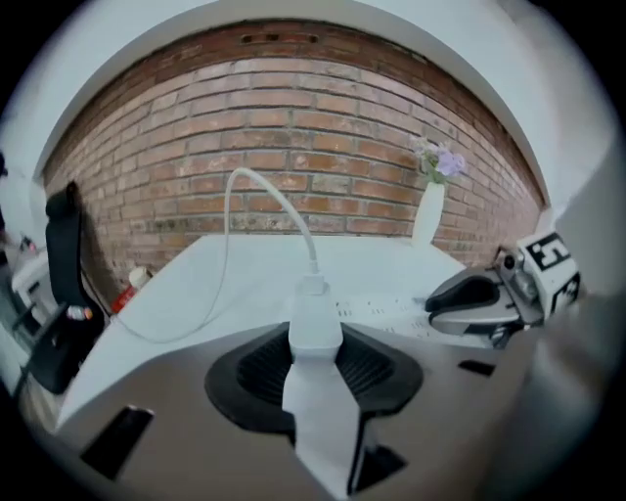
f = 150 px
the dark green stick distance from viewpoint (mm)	No dark green stick visible
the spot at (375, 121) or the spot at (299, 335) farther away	spot at (375, 121)
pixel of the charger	(314, 325)
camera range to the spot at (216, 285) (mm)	231
